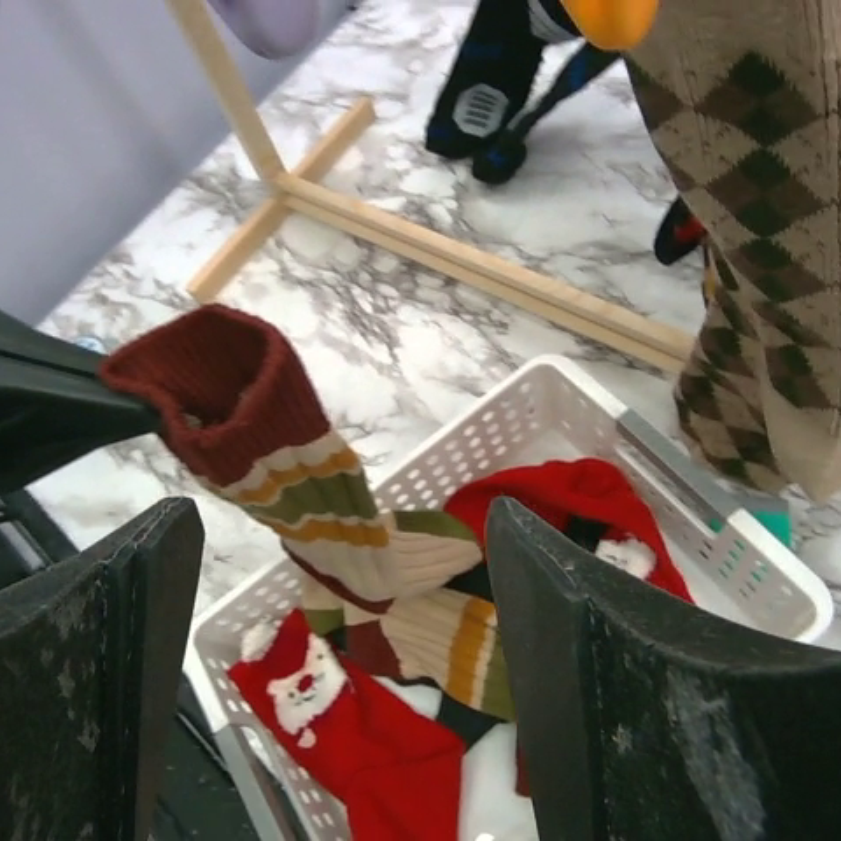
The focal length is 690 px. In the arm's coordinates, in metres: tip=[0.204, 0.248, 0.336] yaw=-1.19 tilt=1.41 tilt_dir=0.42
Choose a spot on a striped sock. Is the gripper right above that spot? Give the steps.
Striped sock: at (314, 514)
Spot straight below the gripper: (511, 718)
Offset right in the image ~ -0.038 m
Offset up in the image ~ 0.040 m
Image right, in the arm's axes = (cos(yaw), sin(yaw)) = (cos(-1.19), sin(-1.19)) = (0.372, -0.928)
Image up, in the arm's axes = (-sin(yaw), cos(yaw)) = (0.928, 0.372)
Move = offset right * image right + offset up * image up = -0.038 * (0.372, -0.928) + 0.040 * (0.928, 0.372) = (0.023, 0.050) m
Goal = tip + move = (0.204, 0.248) + (0.023, 0.050) = (0.227, 0.298) m
Length of the move = sqrt(0.023**2 + 0.050**2) = 0.055 m
Lined up (within 0.02 m)? 0.055 >= 0.02, so no
